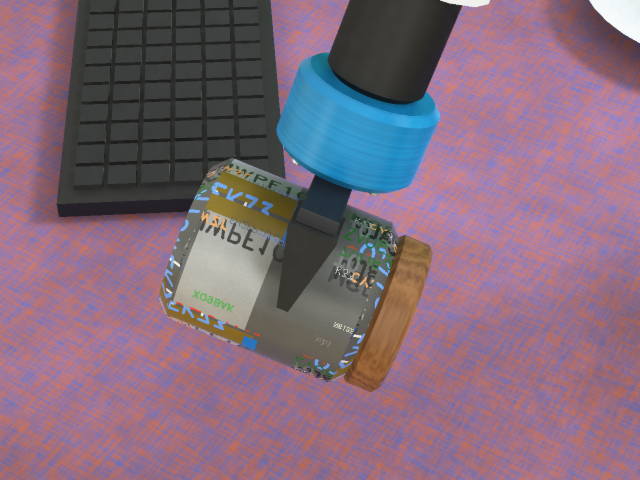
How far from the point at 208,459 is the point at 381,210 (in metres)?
0.195

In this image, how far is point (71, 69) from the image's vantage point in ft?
2.585

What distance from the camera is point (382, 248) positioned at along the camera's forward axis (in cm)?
49.8

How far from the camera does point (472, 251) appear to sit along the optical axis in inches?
27.35

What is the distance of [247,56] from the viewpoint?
31.19 inches

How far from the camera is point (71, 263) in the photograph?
68.4 centimetres

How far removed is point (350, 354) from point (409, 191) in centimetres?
24.6

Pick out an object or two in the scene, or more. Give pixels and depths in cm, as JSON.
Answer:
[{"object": "jar", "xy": [246, 270], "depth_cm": 48.9}]

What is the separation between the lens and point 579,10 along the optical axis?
0.863m

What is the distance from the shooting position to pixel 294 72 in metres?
0.809

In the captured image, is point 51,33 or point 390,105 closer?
point 390,105

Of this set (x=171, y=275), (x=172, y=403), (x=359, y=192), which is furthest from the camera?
(x=359, y=192)

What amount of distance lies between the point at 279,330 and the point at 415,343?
16.6cm

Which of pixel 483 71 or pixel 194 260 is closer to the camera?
pixel 194 260

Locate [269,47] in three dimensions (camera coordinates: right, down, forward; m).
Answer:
(-0.033, -0.125, 0.804)

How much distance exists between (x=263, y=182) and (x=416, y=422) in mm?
169

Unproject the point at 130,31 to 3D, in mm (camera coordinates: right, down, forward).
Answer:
(-123, -136, 810)

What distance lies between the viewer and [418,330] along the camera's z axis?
0.653 meters
